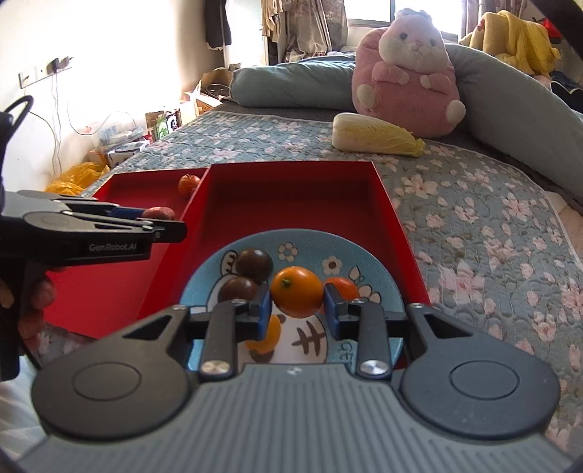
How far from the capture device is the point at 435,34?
0.495m

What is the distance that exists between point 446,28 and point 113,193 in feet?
8.437

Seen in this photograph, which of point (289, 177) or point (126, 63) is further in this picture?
point (126, 63)

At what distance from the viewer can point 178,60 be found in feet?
5.399

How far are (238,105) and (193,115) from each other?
3.422ft

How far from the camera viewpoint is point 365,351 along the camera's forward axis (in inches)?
2.56

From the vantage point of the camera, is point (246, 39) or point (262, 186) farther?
point (246, 39)

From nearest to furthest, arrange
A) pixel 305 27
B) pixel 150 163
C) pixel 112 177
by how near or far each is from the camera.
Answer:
pixel 112 177, pixel 150 163, pixel 305 27

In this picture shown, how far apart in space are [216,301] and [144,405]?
225 mm

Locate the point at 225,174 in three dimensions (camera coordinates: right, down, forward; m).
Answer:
(-0.103, -0.073, 0.383)

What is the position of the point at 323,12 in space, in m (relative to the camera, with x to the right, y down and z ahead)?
(0.233, -1.791, 1.772)

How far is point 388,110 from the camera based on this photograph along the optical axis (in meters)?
0.599

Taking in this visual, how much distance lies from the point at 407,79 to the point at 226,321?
0.691 metres

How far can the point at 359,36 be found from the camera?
1912mm

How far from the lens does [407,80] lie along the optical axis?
566 millimetres

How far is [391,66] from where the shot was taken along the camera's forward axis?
0.570 metres

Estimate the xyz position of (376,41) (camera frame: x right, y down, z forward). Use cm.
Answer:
(22.7, -51.2, 60.9)

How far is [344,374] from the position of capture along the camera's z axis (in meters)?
0.053

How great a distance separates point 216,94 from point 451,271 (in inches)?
84.08

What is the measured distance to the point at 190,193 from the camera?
1.358 feet

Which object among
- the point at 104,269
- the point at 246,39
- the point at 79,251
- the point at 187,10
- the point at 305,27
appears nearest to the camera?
the point at 79,251

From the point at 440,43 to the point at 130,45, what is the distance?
66.88 inches

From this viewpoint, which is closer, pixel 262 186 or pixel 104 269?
pixel 104 269
